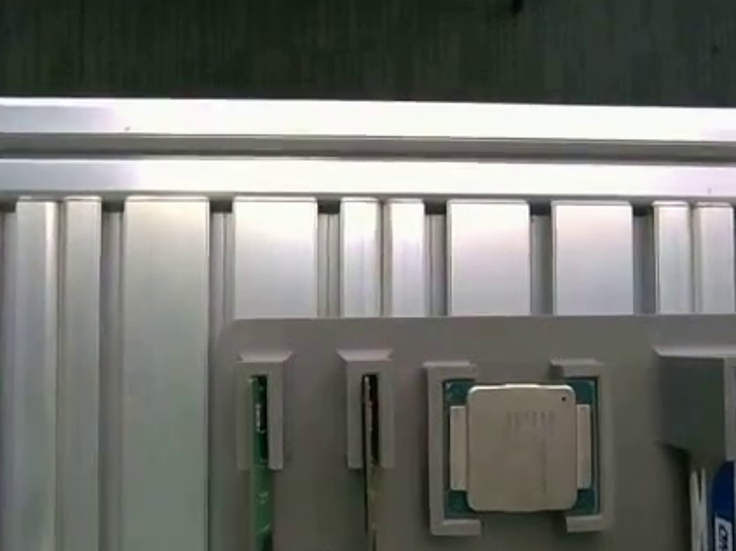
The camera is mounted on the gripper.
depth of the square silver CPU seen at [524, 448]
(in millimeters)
233 millimeters.
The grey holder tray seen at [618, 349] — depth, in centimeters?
25.4 centimeters.
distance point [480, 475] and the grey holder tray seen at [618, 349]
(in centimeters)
7.1 centimeters.
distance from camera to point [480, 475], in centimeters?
23.1 centimeters.
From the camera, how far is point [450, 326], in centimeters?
24.9 centimeters.
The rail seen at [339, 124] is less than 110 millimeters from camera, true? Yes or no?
No.
